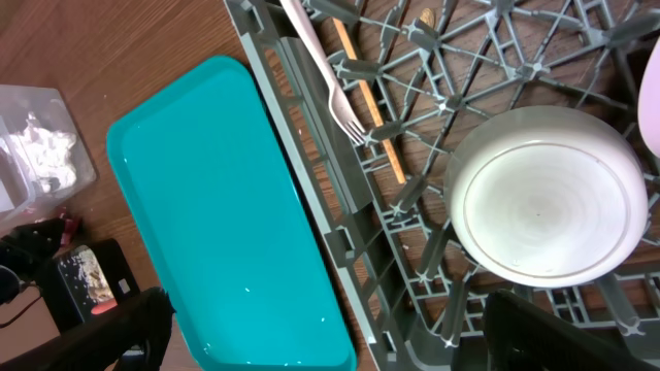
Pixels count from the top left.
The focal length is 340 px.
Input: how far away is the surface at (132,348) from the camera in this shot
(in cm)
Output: 8 centimetres
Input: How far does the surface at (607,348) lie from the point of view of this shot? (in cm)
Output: 6 centimetres
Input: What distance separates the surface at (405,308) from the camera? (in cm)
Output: 32 centimetres
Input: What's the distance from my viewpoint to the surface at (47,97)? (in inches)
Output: 21 inches
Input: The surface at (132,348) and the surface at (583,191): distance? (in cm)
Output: 21 centimetres
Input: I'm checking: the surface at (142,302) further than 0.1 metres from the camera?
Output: no
